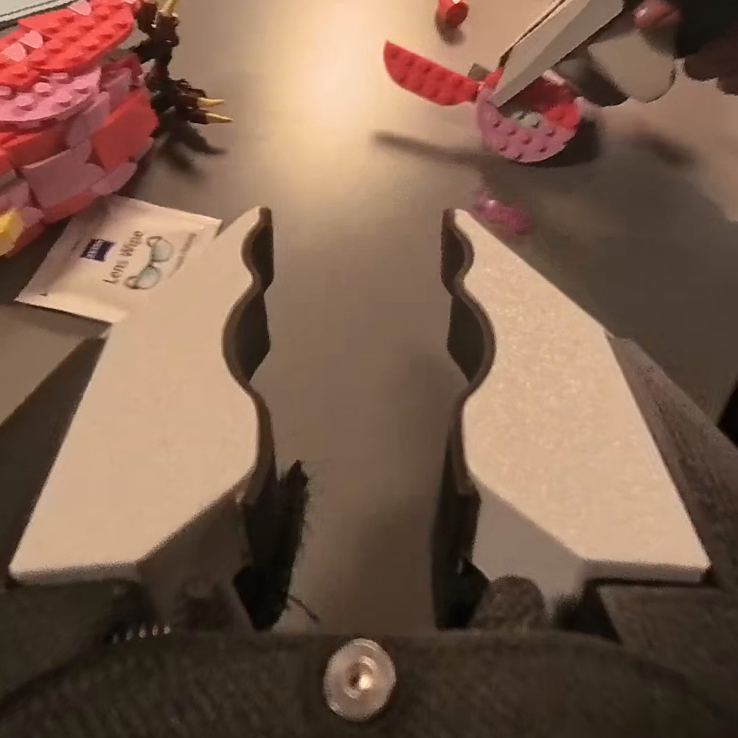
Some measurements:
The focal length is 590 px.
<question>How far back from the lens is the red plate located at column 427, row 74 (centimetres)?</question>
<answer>25.3</answer>
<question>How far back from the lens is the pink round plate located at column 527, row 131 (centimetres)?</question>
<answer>25.2</answer>
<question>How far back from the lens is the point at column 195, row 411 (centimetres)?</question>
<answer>8.2</answer>
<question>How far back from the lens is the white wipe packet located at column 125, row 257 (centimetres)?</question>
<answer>20.4</answer>
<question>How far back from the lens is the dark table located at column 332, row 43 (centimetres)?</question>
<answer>28.8</answer>
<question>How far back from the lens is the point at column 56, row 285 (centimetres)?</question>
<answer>19.4</answer>
